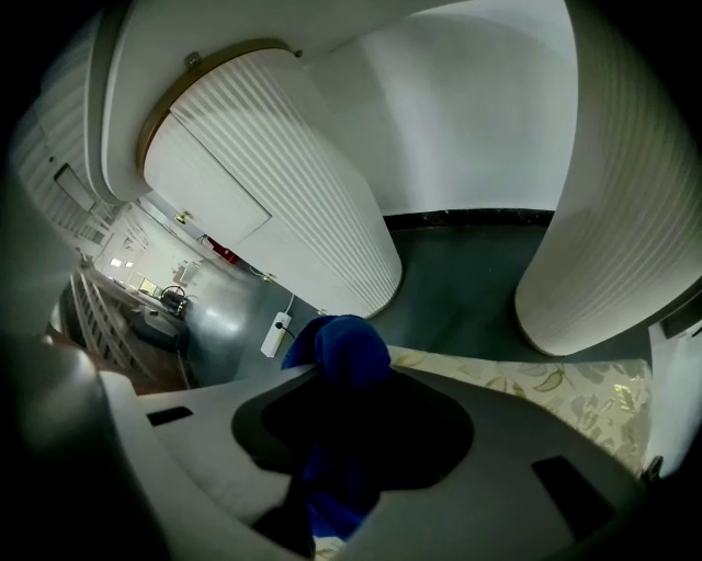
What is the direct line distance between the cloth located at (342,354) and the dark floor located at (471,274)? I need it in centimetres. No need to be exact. About 61 centimetres, straight-line.
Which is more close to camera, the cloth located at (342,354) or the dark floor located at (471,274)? The cloth sits closer.
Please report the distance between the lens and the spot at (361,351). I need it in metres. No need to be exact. The spot at (361,351) sits about 0.09 metres away.
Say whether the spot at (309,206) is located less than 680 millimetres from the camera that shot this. Yes.
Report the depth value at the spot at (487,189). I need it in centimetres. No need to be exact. The camera is 43 centimetres from the spot at (487,189).
